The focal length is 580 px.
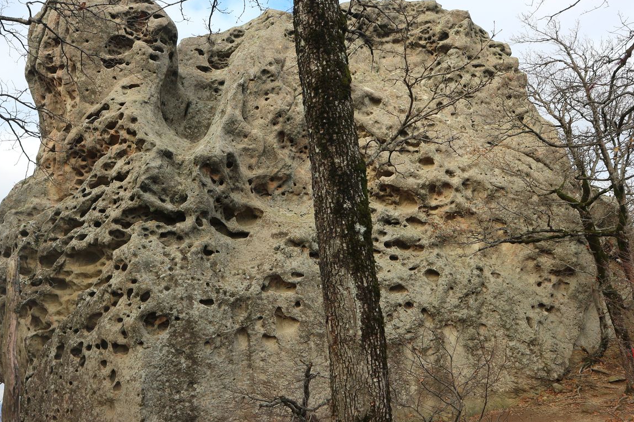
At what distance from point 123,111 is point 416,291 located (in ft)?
21.2

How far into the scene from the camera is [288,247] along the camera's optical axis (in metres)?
10.5

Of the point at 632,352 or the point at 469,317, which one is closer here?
the point at 632,352

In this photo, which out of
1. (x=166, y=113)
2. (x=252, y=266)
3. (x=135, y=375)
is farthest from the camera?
(x=166, y=113)

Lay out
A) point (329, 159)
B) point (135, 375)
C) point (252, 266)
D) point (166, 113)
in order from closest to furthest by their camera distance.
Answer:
point (329, 159)
point (135, 375)
point (252, 266)
point (166, 113)

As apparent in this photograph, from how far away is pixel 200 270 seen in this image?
9.53 meters

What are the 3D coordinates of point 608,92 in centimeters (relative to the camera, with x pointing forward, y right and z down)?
(1060, 509, -208)

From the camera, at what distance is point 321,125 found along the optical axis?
533 cm

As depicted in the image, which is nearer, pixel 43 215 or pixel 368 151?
pixel 43 215

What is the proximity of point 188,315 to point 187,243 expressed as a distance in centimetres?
134

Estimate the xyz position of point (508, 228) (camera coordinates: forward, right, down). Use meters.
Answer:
(11.55, 3.71, 0.33)

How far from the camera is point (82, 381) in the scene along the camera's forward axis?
28.6 ft

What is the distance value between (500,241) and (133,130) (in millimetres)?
7104

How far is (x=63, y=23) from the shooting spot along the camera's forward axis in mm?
12481

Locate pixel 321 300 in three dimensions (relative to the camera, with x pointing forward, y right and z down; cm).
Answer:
(1027, 7, 158)

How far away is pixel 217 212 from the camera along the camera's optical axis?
10.6 m

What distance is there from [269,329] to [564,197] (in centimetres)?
615

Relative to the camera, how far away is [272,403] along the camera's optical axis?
8419 millimetres

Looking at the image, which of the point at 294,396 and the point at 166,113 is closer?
the point at 294,396

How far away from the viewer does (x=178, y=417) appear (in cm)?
845

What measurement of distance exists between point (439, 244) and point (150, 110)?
624 centimetres

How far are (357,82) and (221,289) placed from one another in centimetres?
635

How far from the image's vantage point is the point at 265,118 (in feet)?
41.1
